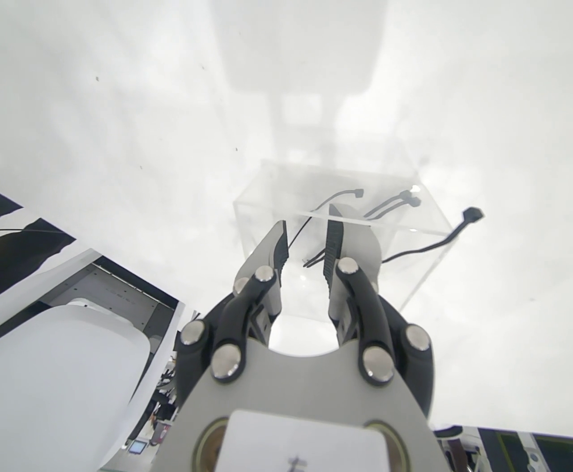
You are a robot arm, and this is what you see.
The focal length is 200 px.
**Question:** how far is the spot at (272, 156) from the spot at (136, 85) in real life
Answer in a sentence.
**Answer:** The spot at (272, 156) lies at a distance from the spot at (136, 85) of about 79 mm.

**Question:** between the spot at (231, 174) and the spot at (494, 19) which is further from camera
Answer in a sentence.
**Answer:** Of the pair the spot at (231, 174) and the spot at (494, 19), the one farther out is the spot at (231, 174).

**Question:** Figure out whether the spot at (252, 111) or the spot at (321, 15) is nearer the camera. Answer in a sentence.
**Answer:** Measured from the camera, the closer of the spot at (321, 15) and the spot at (252, 111) is the spot at (321, 15).

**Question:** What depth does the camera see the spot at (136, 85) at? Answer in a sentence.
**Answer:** The spot at (136, 85) appears at a camera distance of 106 mm.

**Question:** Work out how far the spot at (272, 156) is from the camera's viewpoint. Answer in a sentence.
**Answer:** Along the camera's viewing axis, the spot at (272, 156) is 116 mm out.

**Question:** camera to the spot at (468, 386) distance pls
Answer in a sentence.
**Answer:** The depth of the spot at (468, 386) is 245 mm.

